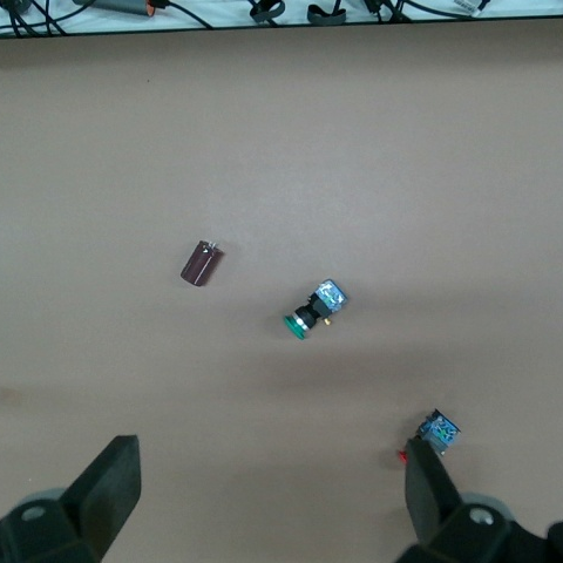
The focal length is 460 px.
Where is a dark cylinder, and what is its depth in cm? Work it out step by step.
Position in the image: (205, 257)
Endpoints: (190, 283), (214, 243)
Size in the image = sqrt((214 - 190)**2 + (283 - 243)**2) = 47 px
Actual size ~ 5.7 cm
Depth = focal length * actual size / size in the image = 460 * 5.7 / 47 = 55.8 cm
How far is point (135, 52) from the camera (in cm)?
56.0
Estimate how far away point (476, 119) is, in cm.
55.5
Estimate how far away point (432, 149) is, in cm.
55.9
